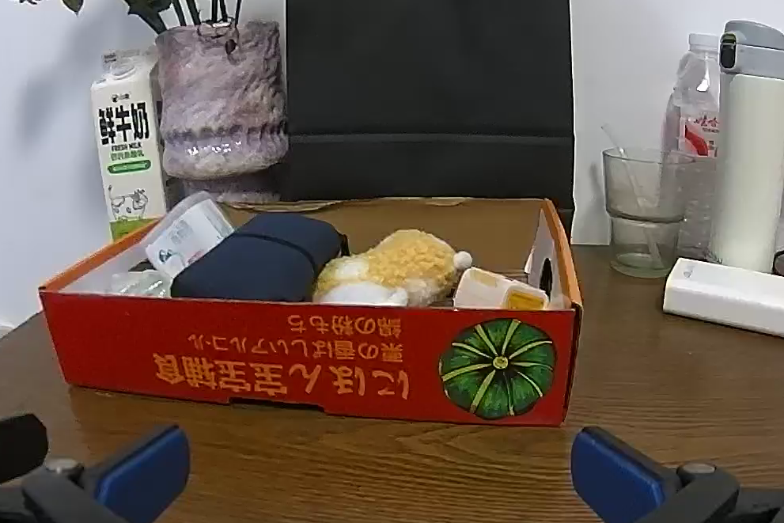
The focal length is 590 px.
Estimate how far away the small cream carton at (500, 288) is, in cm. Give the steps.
True span ≈ 5.0 cm
Edges: (457, 287), (539, 289)
Apparent span = √((539 − 457)² + (289 − 287)²) = 82 px
Distance from the camera = focal length × true span ÷ apparent span = 590 × 5.0 ÷ 82 = 36.0 cm
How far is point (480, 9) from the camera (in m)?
0.44
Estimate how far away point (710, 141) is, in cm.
48.4
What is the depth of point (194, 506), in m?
0.26
